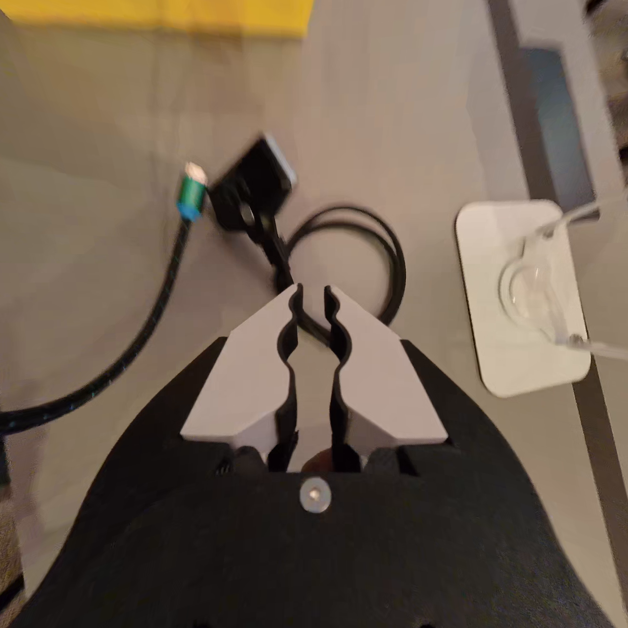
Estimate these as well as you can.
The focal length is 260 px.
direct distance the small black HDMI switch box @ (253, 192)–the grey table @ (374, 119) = 8.0 in.
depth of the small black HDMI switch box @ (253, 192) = 7.7 in.
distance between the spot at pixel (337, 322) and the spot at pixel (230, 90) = 11.6 in.
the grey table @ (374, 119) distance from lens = 11.8 in.
